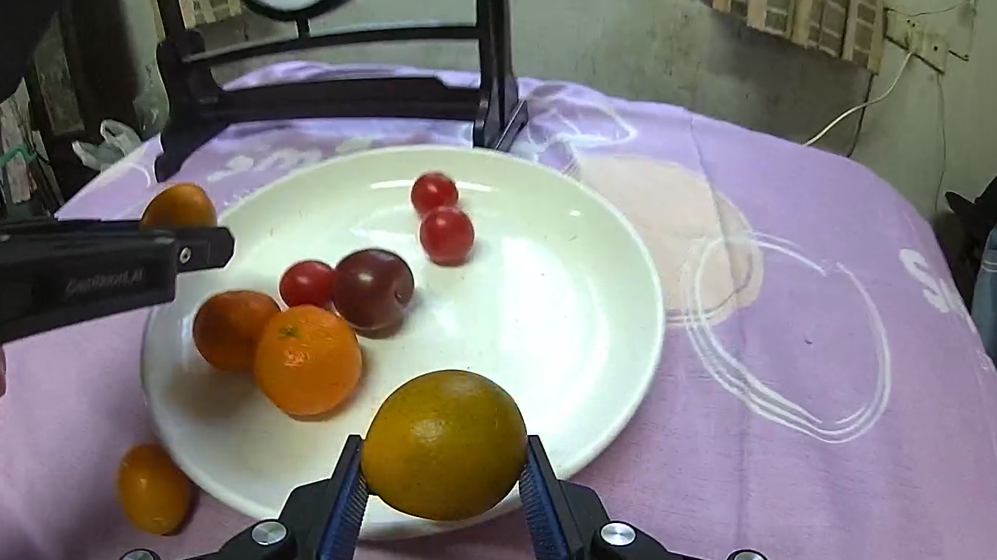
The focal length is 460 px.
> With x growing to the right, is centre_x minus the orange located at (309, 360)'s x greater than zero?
yes
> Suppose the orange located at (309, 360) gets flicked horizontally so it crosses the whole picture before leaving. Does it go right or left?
right
